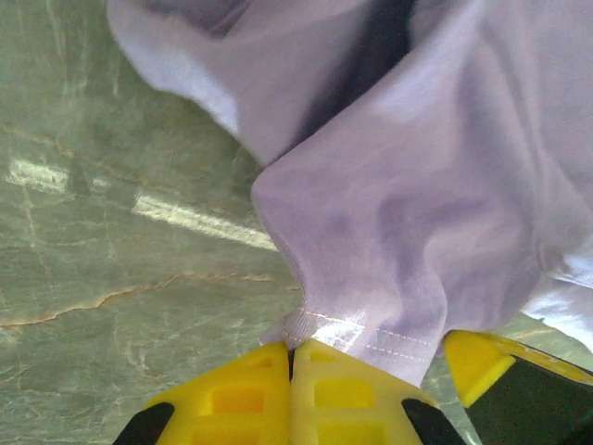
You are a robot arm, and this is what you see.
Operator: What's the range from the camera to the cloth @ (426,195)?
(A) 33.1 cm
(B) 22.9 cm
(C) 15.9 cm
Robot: (C) 15.9 cm
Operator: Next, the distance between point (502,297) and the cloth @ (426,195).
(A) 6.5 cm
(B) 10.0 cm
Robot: (B) 10.0 cm
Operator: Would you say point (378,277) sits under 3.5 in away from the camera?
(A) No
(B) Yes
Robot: (A) No
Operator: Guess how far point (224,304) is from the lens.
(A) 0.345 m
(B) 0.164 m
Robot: (B) 0.164 m
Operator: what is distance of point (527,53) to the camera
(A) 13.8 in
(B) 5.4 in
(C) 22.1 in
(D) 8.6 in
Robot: (B) 5.4 in
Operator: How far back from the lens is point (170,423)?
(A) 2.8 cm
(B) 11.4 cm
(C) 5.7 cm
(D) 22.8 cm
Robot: (C) 5.7 cm
